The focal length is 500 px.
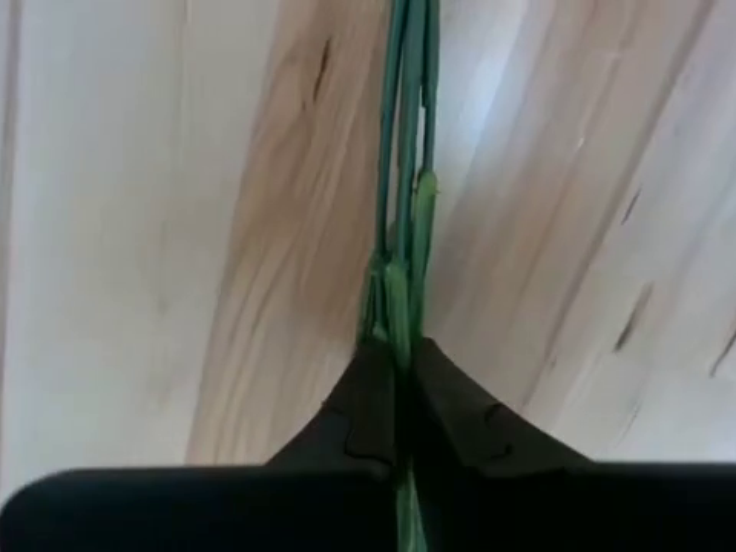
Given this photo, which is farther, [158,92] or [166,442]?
[166,442]

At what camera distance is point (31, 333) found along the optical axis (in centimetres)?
11.0

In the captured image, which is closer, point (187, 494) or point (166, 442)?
point (187, 494)

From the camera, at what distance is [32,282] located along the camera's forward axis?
0.11m

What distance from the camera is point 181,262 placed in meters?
0.11

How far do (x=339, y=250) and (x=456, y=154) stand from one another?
0.03 m

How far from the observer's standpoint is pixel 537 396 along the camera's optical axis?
0.13 meters

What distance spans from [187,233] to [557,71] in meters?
0.08

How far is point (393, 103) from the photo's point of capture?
10.0 cm

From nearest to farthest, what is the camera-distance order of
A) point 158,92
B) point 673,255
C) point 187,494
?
1. point 187,494
2. point 158,92
3. point 673,255

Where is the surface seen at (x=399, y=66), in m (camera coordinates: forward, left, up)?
(0.098, -0.006, 0.041)

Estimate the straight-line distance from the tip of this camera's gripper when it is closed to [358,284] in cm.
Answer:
2.0

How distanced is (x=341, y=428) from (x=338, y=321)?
0.05 metres

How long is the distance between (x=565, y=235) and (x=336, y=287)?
5.3cm

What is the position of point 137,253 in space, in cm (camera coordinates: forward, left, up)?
(10.6, 5.1, 0.5)

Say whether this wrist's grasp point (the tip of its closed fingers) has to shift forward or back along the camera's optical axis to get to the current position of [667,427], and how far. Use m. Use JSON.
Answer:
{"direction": "forward", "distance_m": 0.023}

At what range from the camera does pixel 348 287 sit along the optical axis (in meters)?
0.11

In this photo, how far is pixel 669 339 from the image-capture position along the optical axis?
124 mm

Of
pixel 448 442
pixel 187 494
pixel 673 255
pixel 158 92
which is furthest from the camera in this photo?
pixel 673 255

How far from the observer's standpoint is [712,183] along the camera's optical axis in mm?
111

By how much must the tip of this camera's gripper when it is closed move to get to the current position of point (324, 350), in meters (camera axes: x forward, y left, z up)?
(0.008, 0.017, 0.002)

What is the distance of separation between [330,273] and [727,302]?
96 millimetres

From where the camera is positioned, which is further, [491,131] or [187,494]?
[491,131]

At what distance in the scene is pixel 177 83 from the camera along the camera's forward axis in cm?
9.6

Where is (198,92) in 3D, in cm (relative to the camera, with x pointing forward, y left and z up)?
(9.7, 3.4, 3.6)

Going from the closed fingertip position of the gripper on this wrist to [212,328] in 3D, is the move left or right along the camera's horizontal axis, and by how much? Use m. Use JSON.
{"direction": "left", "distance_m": 0.043}
